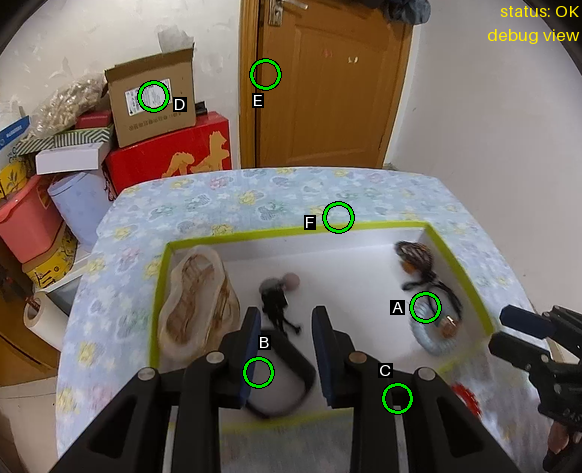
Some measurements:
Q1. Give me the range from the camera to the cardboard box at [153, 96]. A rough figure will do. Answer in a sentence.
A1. Seen from the camera, the cardboard box at [153, 96] lies at a depth of 46 cm.

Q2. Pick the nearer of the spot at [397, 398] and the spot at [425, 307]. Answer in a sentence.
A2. Of the spot at [425, 307] and the spot at [397, 398], the one nearer the lens is the spot at [397, 398].

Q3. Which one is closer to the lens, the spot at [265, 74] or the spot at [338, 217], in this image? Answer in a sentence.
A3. Of the spot at [265, 74] and the spot at [338, 217], the shallower in depth is the spot at [338, 217].

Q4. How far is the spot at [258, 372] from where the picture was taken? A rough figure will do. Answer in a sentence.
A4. Looking through the camera, the spot at [258, 372] is about 14 cm away.

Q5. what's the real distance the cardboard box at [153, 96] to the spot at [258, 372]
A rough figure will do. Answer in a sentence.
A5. The straight-line distance between the cardboard box at [153, 96] and the spot at [258, 372] is 68 cm.

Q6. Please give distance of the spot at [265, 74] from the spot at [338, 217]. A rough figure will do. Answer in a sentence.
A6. The spot at [265, 74] and the spot at [338, 217] sit about 72 cm from each other.

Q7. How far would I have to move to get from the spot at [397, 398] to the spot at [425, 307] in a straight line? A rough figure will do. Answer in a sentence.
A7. Going straight from the spot at [397, 398] to the spot at [425, 307] covers 15 cm.

